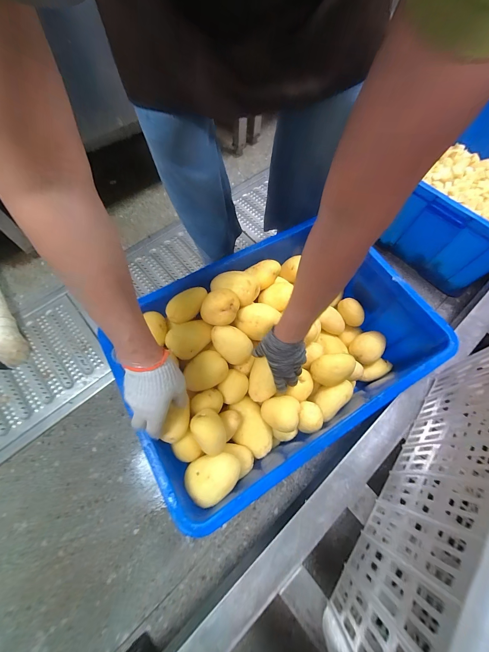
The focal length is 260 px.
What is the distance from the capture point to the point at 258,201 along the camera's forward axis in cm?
99.5

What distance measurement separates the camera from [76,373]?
711 millimetres

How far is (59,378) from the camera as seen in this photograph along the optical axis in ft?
2.30

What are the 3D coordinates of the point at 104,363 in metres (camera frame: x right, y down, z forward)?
(-0.397, 0.107, 0.725)

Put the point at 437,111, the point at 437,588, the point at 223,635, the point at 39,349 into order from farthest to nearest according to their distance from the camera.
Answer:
1. the point at 39,349
2. the point at 223,635
3. the point at 437,588
4. the point at 437,111

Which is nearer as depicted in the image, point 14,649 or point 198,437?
point 198,437

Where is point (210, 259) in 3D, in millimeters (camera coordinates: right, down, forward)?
(-91, -175, 677)

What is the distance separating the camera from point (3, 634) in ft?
1.64

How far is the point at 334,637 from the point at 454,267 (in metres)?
0.92

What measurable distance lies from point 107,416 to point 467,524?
703mm

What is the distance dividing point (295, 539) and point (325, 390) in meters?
0.27

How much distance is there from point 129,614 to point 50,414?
0.47 m

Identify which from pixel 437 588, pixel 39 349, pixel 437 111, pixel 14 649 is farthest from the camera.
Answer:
pixel 39 349

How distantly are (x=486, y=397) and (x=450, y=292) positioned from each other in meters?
0.71

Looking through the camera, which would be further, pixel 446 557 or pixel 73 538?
pixel 73 538

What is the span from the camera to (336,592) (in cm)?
36.0

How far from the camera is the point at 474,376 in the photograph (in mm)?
384

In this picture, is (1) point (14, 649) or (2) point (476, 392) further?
(1) point (14, 649)

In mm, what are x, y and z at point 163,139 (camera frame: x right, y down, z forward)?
(-129, -294, 406)

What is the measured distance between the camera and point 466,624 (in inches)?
6.45

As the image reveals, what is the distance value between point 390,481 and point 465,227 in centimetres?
69.5

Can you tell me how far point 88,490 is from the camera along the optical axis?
1.956ft

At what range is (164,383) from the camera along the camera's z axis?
34.4 cm
